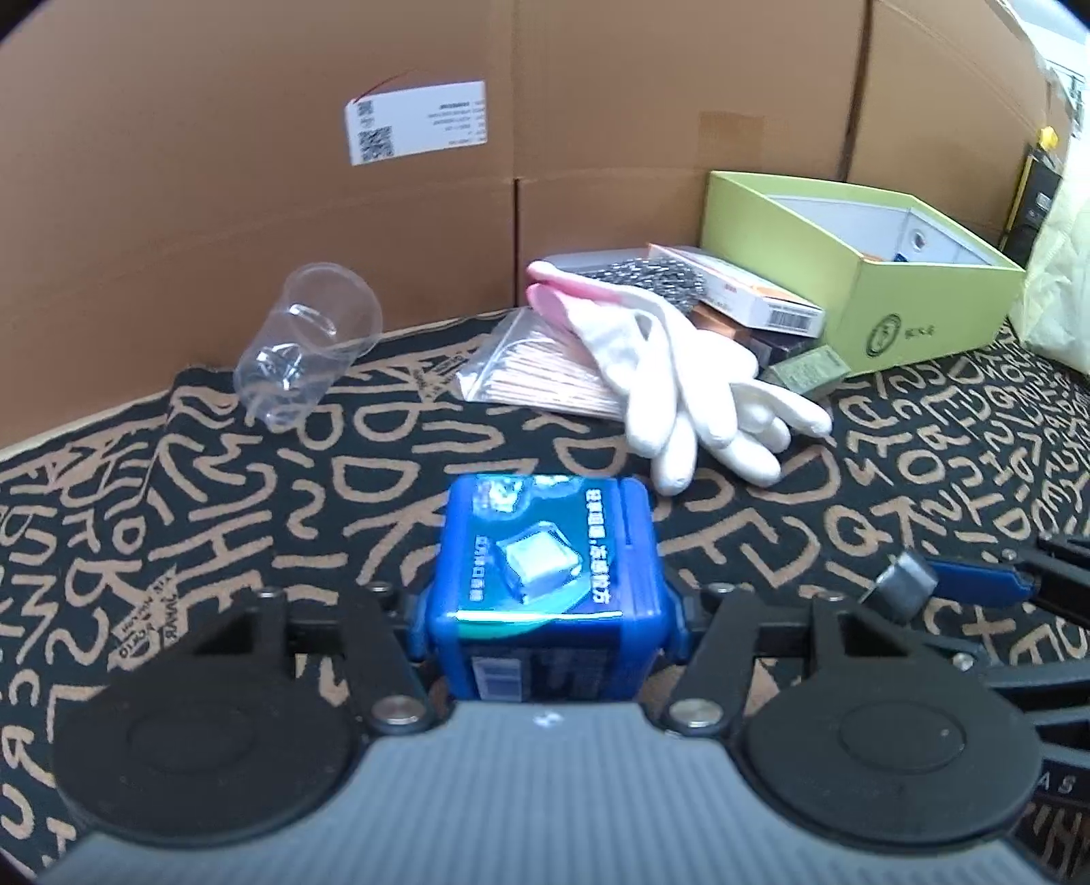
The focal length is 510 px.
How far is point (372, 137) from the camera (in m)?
0.241
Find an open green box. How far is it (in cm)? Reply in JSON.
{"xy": [866, 271], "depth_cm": 23.4}
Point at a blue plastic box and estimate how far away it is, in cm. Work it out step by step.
Location: (549, 579)
Edges: (431, 585), (669, 591)
Apparent size = √((669 − 431)² + (591 − 585)²) = 238 px
Real size ≈ 5.5 cm
Depth = focal length × real size ÷ apparent size = 510 × 5.5 ÷ 238 = 11.8 cm
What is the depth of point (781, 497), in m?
0.219
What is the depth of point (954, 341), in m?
0.317
